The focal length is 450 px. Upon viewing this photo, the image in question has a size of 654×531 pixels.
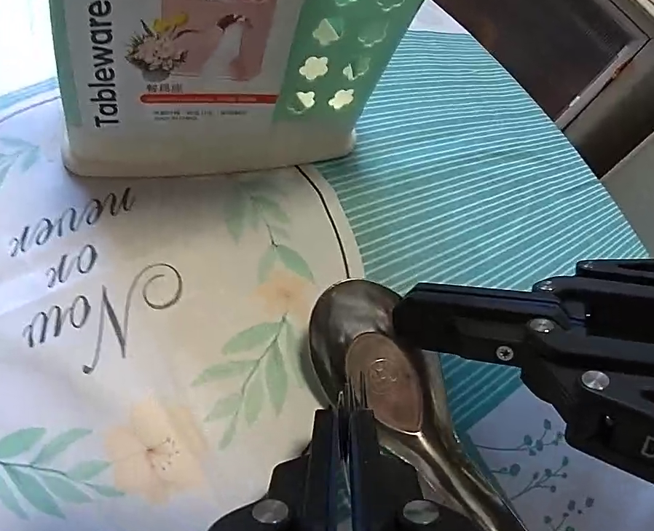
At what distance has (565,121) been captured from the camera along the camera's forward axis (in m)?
0.581

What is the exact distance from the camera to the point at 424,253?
0.195 m

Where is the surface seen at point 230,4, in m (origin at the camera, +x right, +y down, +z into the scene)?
(-0.028, -0.077, 0.113)

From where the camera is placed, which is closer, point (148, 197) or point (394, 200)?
point (148, 197)

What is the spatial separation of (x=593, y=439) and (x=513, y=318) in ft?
0.149

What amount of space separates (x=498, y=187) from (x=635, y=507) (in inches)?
7.49

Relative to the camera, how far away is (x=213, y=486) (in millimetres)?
123

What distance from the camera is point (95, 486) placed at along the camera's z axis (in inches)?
4.39

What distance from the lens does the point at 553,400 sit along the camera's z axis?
112 millimetres

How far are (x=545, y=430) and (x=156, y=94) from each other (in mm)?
202

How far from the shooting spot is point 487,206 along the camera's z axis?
22.5 cm

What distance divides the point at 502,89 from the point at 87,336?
31.3 cm

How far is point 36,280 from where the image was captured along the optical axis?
0.136 m

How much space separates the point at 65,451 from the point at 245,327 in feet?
0.246

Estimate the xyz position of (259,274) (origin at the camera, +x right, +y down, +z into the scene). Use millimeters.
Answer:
(-25, 3, 164)

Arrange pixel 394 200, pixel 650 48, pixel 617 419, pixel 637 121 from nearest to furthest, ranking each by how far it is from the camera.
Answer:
pixel 617 419 < pixel 394 200 < pixel 650 48 < pixel 637 121

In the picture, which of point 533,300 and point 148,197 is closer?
point 533,300

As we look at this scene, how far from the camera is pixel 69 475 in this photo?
11.0 centimetres

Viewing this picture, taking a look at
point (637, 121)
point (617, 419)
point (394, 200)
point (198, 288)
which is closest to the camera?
point (617, 419)

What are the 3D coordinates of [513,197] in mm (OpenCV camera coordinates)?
(106, -41, 238)

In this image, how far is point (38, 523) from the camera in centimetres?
9.9

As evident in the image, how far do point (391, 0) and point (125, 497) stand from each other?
18.2 centimetres
